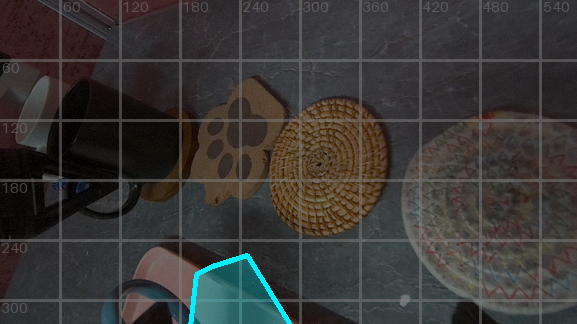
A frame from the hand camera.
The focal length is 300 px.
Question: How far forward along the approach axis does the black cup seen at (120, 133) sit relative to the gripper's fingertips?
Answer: ~7.9 in

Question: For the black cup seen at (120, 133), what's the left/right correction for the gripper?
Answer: 6.9 in left

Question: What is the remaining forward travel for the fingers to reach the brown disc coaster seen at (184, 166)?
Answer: ~8.8 in

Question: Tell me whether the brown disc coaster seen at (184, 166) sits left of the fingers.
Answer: yes

